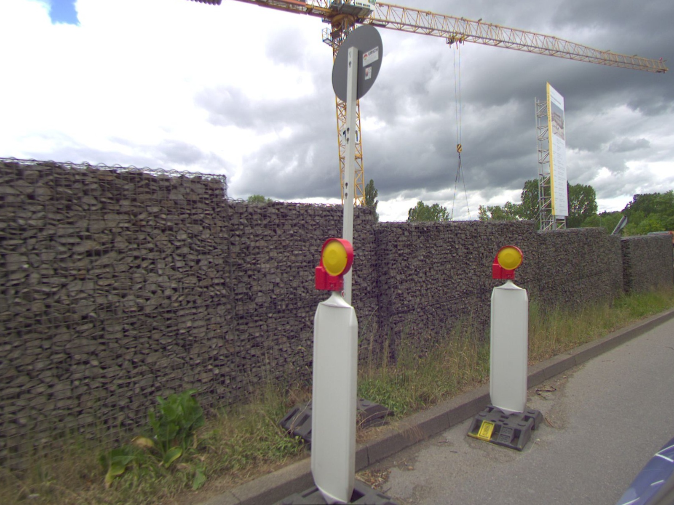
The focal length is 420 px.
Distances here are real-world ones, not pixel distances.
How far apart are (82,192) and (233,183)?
1.07 meters

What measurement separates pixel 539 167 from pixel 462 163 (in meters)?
29.8

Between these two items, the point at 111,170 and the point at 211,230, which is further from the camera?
the point at 211,230

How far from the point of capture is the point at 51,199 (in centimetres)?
264

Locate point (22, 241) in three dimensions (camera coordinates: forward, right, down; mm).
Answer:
(2543, -1925, -63)

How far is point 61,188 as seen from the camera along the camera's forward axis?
2696 mm

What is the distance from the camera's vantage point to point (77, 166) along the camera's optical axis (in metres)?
2.78

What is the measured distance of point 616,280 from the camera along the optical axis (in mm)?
10854

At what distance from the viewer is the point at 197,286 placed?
3.28 metres

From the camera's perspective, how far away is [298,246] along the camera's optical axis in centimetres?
419

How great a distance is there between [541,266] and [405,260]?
150 inches

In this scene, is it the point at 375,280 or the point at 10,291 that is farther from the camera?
the point at 375,280

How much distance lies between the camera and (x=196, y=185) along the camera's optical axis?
130 inches

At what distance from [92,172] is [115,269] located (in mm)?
655

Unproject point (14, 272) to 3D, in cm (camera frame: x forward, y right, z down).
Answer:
(251, -195, 12)

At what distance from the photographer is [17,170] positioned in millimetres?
2542

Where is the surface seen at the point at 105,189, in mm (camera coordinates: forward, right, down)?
(2886, -1610, -421)

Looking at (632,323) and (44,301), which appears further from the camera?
(632,323)

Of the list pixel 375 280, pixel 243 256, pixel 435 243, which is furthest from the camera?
pixel 435 243

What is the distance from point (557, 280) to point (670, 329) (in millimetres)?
2423

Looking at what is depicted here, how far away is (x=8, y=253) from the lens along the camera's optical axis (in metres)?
2.51

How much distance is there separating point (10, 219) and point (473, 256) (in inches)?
206

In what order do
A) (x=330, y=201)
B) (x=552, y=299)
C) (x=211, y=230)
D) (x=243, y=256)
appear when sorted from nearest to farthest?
(x=211, y=230)
(x=243, y=256)
(x=330, y=201)
(x=552, y=299)
